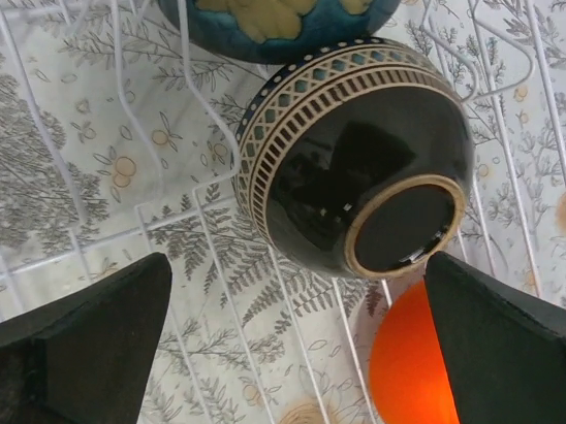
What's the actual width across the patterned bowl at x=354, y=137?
9.3 cm
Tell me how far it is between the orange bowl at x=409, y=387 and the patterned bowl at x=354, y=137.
14.0 cm
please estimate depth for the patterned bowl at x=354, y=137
16.1 cm
